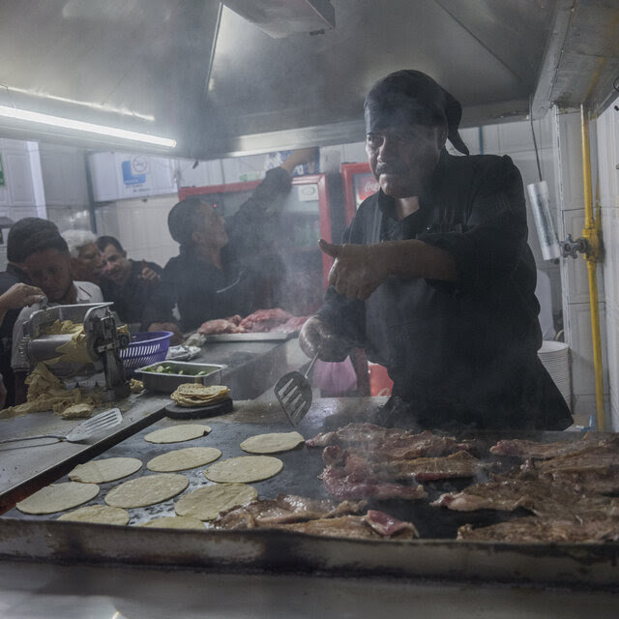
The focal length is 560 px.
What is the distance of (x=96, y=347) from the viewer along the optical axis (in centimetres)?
278

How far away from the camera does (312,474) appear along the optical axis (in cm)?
189

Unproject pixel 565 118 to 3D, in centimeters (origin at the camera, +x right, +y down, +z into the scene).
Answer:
(177, -132, 391)

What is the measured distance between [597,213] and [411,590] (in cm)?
312

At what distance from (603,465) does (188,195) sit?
5.33 metres

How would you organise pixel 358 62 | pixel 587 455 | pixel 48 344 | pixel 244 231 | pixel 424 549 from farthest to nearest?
1. pixel 244 231
2. pixel 358 62
3. pixel 48 344
4. pixel 587 455
5. pixel 424 549

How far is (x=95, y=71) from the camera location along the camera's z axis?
3303 millimetres

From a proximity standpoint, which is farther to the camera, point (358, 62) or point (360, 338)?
point (358, 62)

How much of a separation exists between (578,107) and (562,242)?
2.97ft

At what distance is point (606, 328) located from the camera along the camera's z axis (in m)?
3.79

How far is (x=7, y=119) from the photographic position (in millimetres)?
2744

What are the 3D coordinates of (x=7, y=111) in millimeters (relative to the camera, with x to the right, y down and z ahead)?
(-1448, -947, 2705)

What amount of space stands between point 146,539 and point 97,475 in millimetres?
717

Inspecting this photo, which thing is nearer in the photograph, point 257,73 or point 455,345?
point 455,345

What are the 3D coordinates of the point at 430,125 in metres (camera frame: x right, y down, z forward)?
(0.51, -0.78, 2.38)

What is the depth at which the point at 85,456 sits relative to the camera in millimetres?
2186

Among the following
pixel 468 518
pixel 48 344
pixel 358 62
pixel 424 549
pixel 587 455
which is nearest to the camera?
pixel 424 549

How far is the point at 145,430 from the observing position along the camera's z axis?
2479 mm

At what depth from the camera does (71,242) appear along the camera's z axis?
4.72m

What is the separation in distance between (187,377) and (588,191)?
2718mm

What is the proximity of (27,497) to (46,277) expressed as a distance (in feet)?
6.27

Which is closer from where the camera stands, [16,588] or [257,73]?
[16,588]

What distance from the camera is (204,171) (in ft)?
23.5
